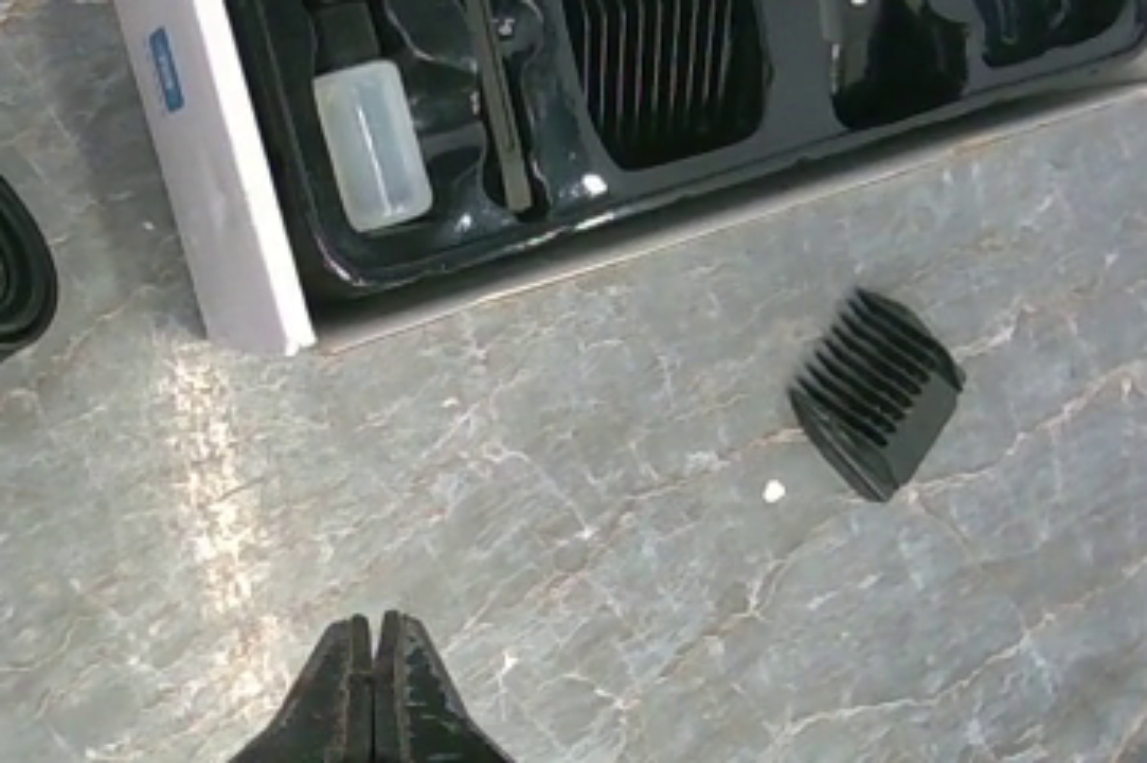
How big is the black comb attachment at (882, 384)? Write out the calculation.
Physical size ≈ 5.0 cm
Edges: (830, 462), (922, 325)
Size in the image = √((922 - 830)² + (462 - 325)²) = 165 px
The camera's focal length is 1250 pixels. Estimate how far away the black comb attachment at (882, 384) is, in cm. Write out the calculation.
Depth = focal length × physical size / size in the image = 1250 × 5.0 / 165 = 37.9 cm
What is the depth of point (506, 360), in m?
0.33
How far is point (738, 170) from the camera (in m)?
0.28
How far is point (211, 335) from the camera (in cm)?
28.3
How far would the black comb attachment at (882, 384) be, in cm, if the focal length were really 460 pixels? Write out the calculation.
Depth = focal length × physical size / size in the image = 460 × 5.0 / 165 = 13.9 cm
